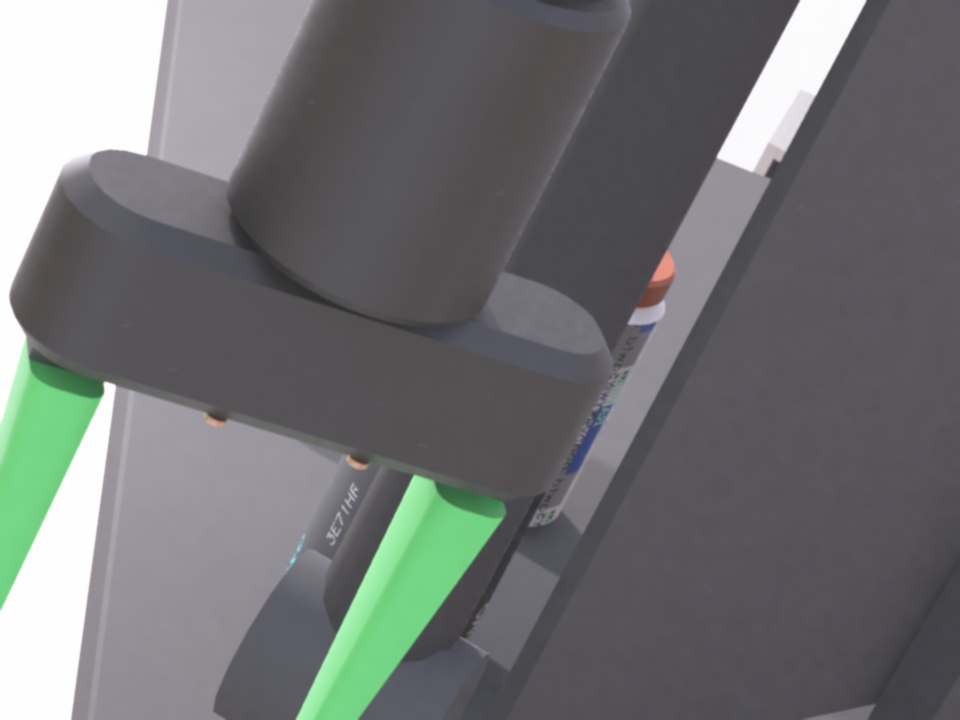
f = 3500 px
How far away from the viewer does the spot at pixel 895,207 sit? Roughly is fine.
1.2 metres

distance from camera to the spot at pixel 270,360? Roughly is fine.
0.7 metres

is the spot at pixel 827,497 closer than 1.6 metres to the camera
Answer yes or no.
yes

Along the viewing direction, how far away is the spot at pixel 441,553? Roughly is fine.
0.8 metres

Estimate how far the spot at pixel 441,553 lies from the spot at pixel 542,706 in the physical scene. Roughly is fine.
0.5 metres

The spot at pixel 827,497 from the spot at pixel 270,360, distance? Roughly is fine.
0.6 metres

